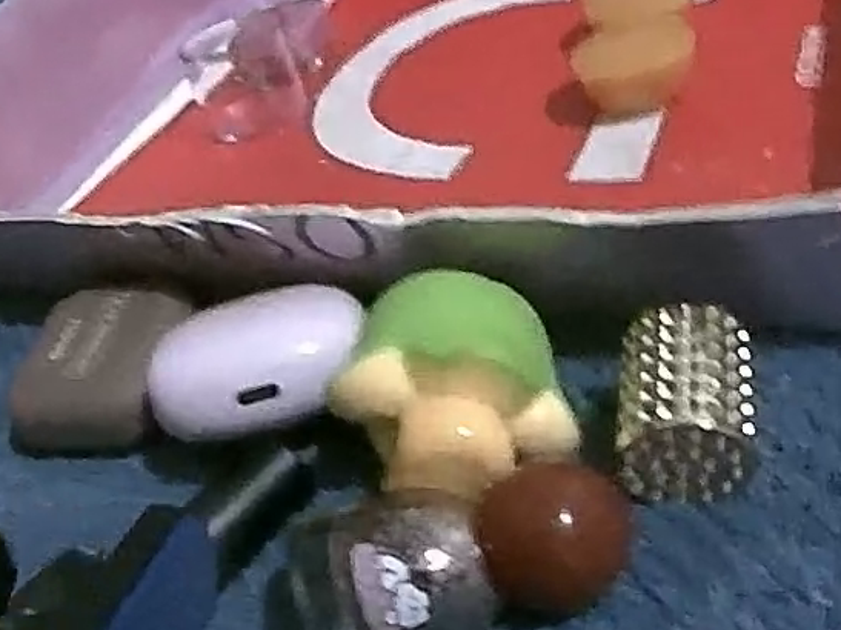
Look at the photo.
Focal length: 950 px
Which half of the photo could be discarded by mistake without losing the brown case at (80, 387), left or right?
=> right
Cutting the print down the middle and keeping only the right piece, would you still have most of the red ball?
=> yes
